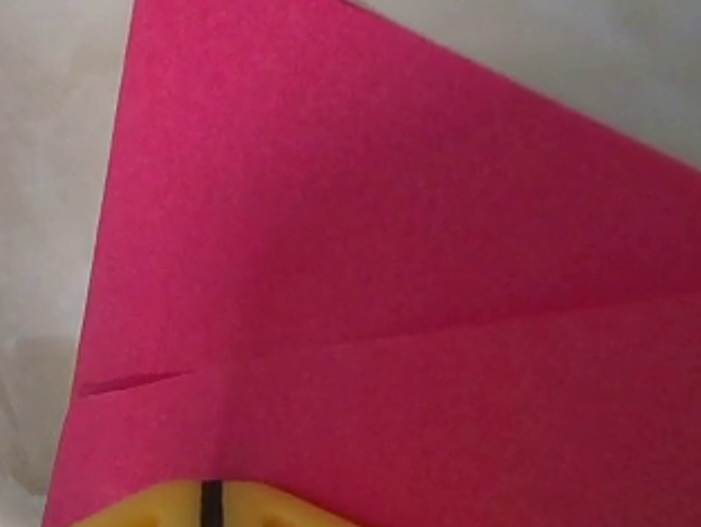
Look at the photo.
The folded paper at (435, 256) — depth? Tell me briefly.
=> About 0.073m from the camera.
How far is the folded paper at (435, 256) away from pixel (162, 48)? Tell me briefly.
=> Straight line: 0.037m.
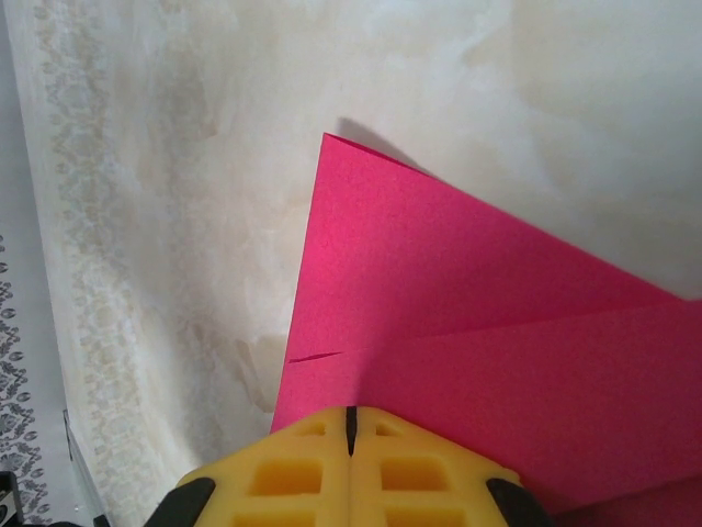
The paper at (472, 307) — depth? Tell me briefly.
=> About 0.069m from the camera.
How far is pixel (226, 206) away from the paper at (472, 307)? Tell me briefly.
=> Straight line: 0.089m.
